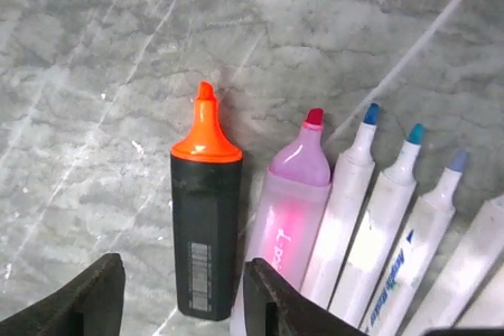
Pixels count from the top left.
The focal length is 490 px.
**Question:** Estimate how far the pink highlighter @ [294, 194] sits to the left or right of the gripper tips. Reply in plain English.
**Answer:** Lining my fingers up with the pink highlighter @ [294, 194] takes a sideways move of 3.8 centimetres right.

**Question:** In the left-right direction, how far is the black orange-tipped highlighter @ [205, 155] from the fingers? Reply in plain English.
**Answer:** The sideways correction needed to align the end effector with the black orange-tipped highlighter @ [205, 155] is 0.7 centimetres right.

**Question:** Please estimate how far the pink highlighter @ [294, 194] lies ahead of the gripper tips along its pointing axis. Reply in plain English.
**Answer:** The gripper's remaining advance to be level with the pink highlighter @ [294, 194] is 3.4 centimetres.

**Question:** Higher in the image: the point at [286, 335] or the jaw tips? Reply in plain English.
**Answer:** In the image, the jaw tips appear higher than the point at [286, 335].

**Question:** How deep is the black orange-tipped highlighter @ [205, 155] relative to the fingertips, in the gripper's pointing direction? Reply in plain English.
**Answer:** Along the gripper's pointing direction, the black orange-tipped highlighter @ [205, 155] lies ahead of the fingertips by 4.6 centimetres.

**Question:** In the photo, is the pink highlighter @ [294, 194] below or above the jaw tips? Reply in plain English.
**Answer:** The pink highlighter @ [294, 194] appears above the jaw tips in the photo.

